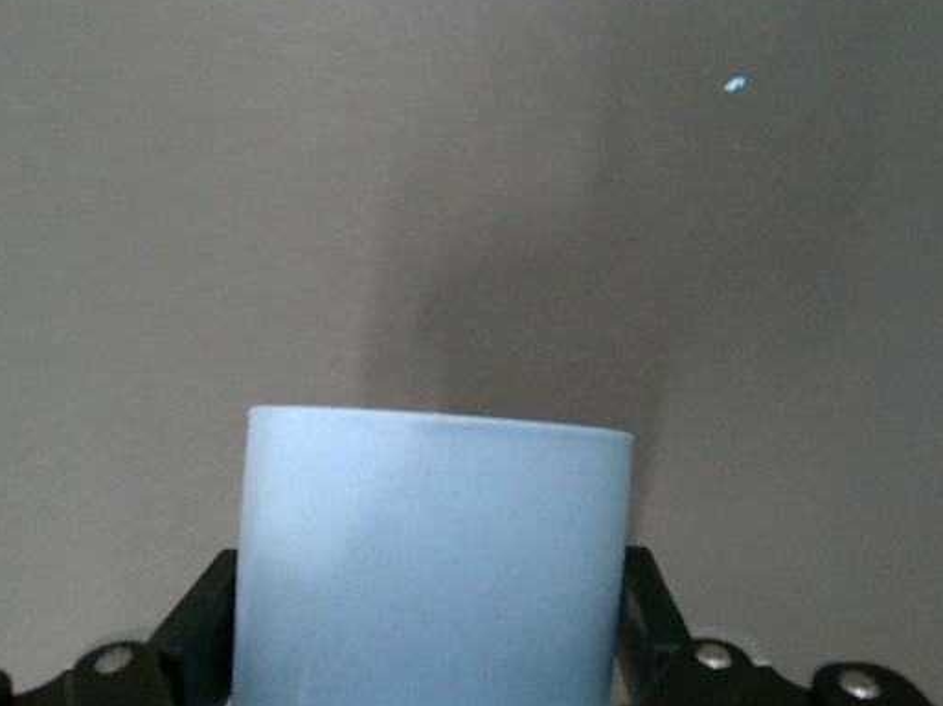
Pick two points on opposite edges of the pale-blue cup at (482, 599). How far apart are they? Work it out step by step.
Physical span ≈ 6.5 cm
Endpoints: (237, 586), (617, 607)
Apparent span = √((617 - 237)² + (607 - 586)²) = 381 px
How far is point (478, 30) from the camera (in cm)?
24.4
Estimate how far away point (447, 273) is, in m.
0.245
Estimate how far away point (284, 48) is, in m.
0.241
